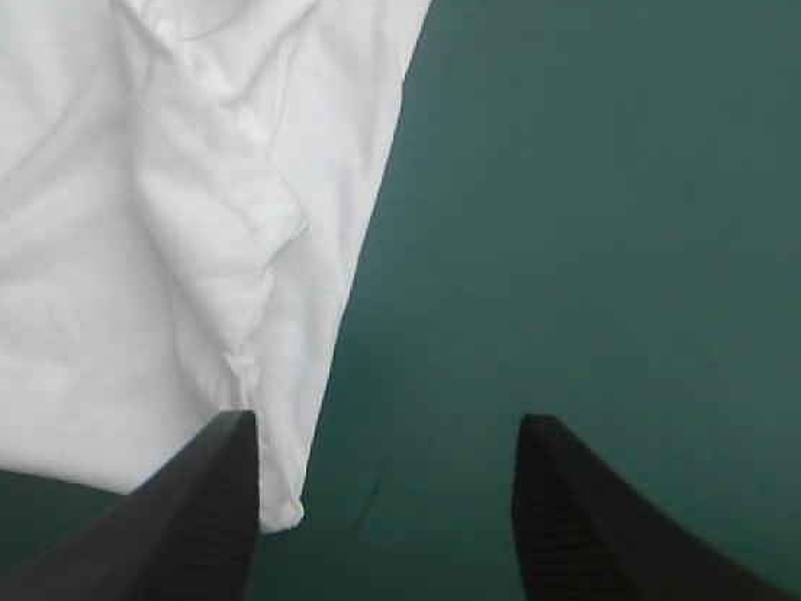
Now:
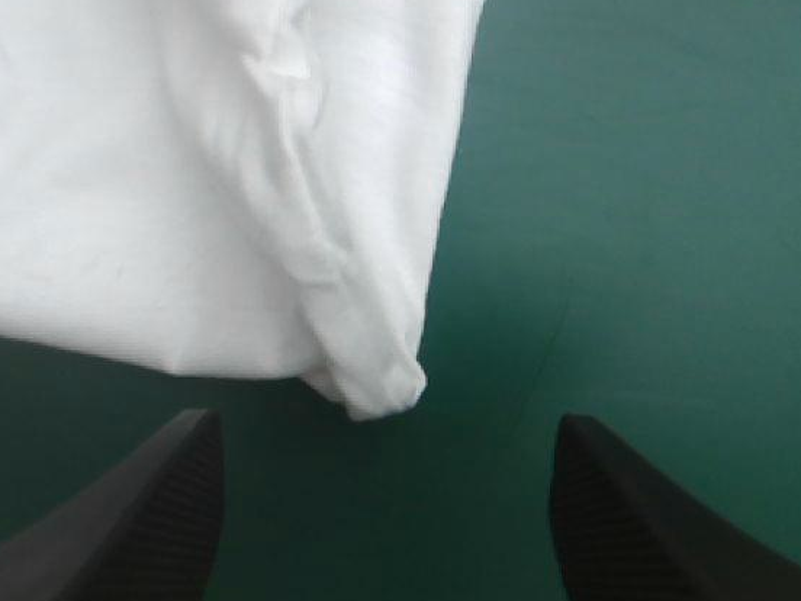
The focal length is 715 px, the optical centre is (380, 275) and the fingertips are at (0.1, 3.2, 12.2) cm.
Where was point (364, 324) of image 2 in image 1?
[272, 479]
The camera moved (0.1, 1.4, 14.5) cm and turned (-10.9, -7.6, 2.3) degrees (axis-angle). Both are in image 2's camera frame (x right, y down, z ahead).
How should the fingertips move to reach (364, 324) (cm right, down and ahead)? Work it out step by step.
In image 1: (272, 479)
Lens distortion: small, but the shift is too small to rely on once the turn is undone
Depth ~ 14.5 cm
Right of the camera = (x - centre x) * depth / focal length = (364 - 380) * 14.5 / 715 = -0.3 cm
Down from the camera = (y - centre y) * depth / focal length = (324 - 275) * 14.5 / 715 = 1.0 cm
From the fingertips = (right, down, depth) - fingertips = (-0.3, 1.0, 14.5) - (0.1, 3.2, 12.2) = (-0.4, -2.2, 2.3) cm
Would the fingertips close on that exact spot? no
